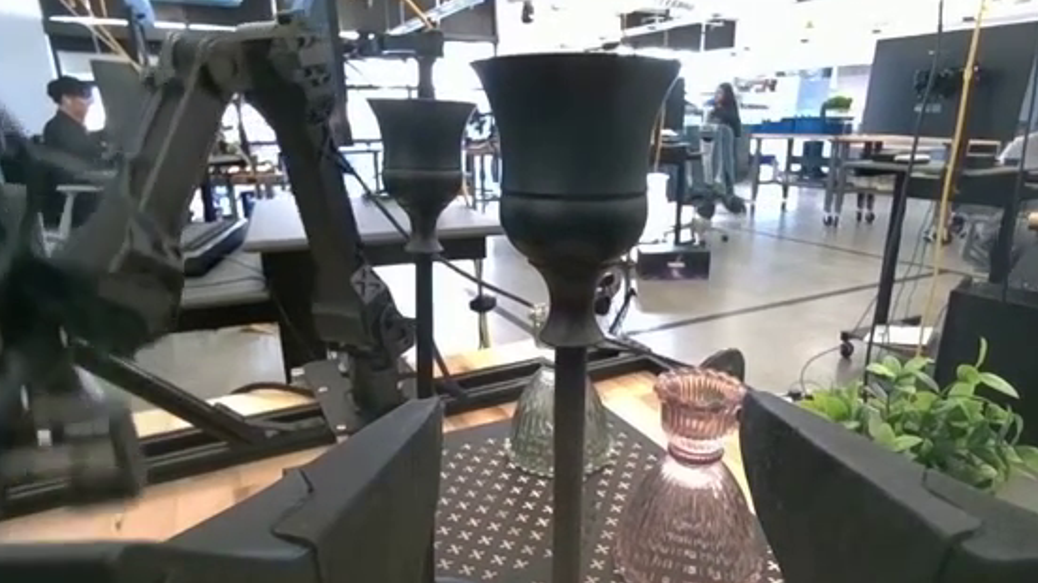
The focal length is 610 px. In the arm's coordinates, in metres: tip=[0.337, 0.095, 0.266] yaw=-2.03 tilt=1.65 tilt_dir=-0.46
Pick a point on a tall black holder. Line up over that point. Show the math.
Tall black holder: at (576, 102)
Going straight down, the gripper lands at: (595, 420)
Offset right in the image ≈ -0.005 m
Offset up in the image ≈ -0.009 m, after correcting for the viewing angle (in raw pixels, the point is above the landing spot)
Image right, in the arm's axes = (cos(yaw), sin(yaw)) = (cos(-2.03), sin(-2.03)) = (-0.443, -0.896)
Image up, in the arm's axes = (-sin(yaw), cos(yaw)) = (0.896, -0.443)
Move = offset right * image right + offset up * image up = -0.005 * (-0.443, -0.896) + (-0.009) * (0.896, -0.443) = (-0.006, 0.008) m
New position = tip + move = (0.337, 0.095) + (-0.006, 0.008) = (0.331, 0.103) m
Length of the move = sqrt((-0.006)^2 + 0.008^2) = 0.010 m
Lined up already (within 0.02 m)? 0.010 < 0.02, so yes
